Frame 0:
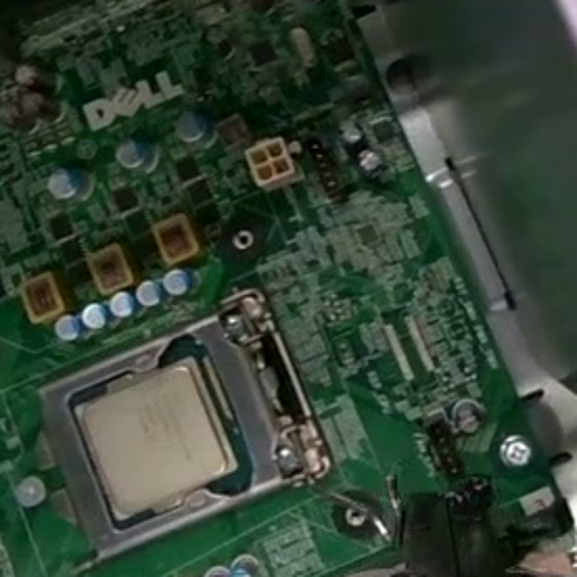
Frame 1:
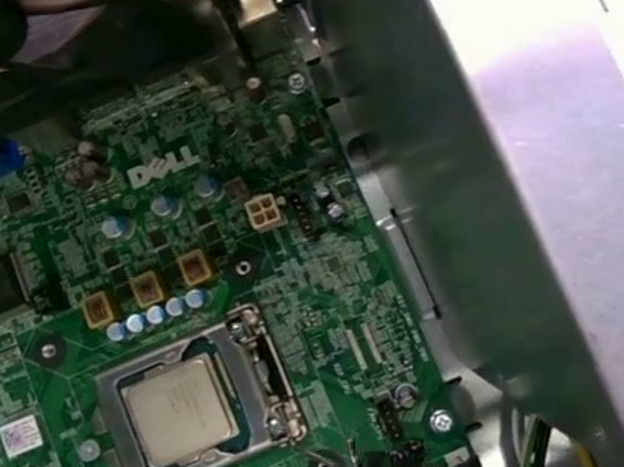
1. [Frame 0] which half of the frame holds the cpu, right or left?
Left
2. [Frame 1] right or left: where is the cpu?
Left
